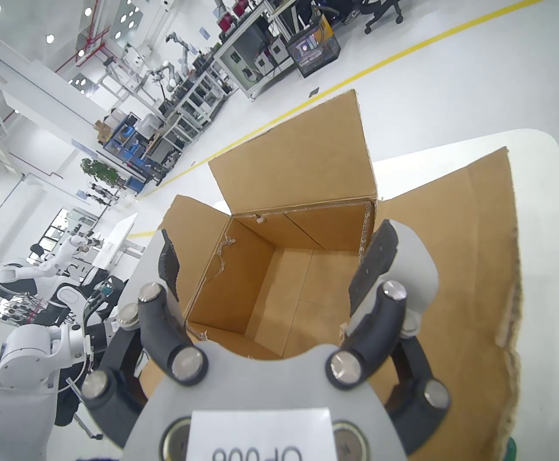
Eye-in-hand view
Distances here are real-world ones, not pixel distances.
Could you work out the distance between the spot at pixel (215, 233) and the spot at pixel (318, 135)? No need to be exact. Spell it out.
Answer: twenty-nine centimetres
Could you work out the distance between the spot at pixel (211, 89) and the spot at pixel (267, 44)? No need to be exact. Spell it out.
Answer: two hundred seven centimetres
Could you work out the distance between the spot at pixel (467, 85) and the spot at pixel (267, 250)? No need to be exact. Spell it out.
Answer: one hundred fifty centimetres
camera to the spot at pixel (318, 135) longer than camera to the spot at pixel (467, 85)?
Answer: no
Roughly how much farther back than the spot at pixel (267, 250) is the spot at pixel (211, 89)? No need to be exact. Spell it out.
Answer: three hundred eighty-four centimetres
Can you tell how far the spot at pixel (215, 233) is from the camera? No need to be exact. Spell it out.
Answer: forty-four centimetres
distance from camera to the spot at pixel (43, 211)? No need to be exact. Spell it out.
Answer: four hundred eighty-seven centimetres
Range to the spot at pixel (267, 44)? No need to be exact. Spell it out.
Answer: two hundred seventy-three centimetres
